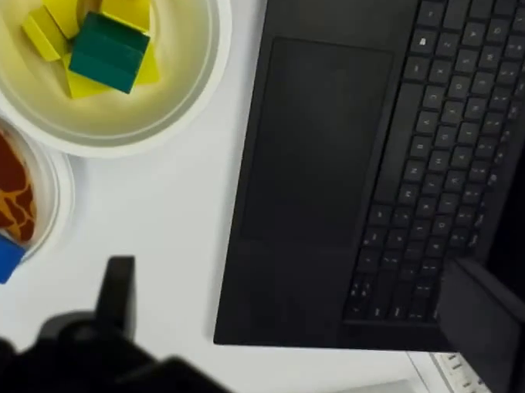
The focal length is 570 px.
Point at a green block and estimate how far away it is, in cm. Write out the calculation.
Pixel: (110, 52)
Edge pixels: (73, 38), (140, 66)
Size in pixels = sqrt((140 - 73)**2 + (66 - 38)**2) = 73 px
Real size ~ 4.2 cm
Depth = focal length * real size / size in pixels = 570 * 4.2 / 73 = 32.8 cm
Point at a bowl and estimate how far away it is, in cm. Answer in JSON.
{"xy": [181, 50], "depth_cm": 37.8}
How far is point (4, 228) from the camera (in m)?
0.410
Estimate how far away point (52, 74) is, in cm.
38.0
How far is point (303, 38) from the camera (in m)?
0.400
